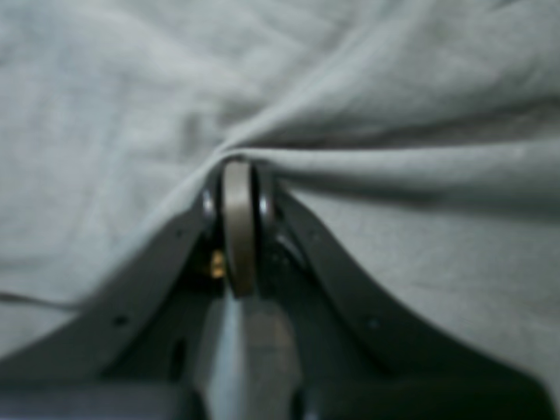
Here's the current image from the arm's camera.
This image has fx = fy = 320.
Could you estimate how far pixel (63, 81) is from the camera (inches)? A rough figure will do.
I'd say 5 in.

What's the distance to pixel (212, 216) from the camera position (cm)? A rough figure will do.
Depth: 9 cm.

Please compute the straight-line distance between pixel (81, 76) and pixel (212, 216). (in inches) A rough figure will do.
About 4 in, straight-line.

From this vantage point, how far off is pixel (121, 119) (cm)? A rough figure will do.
Depth: 14 cm.

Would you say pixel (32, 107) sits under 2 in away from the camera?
no

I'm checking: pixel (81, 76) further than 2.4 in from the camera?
yes

